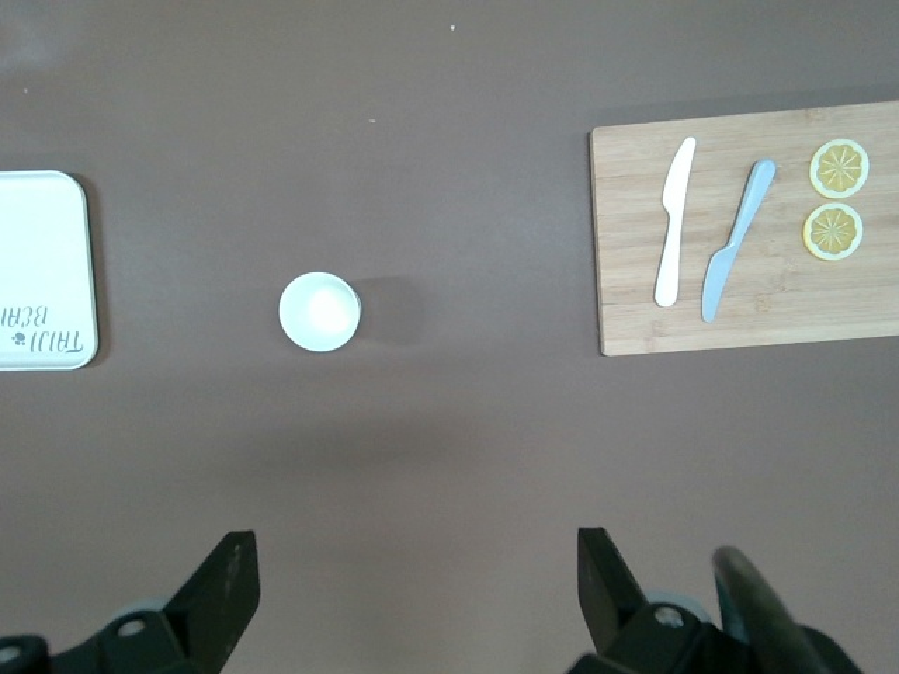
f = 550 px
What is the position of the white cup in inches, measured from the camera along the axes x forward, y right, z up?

(21.9, -5.4, 1.2)

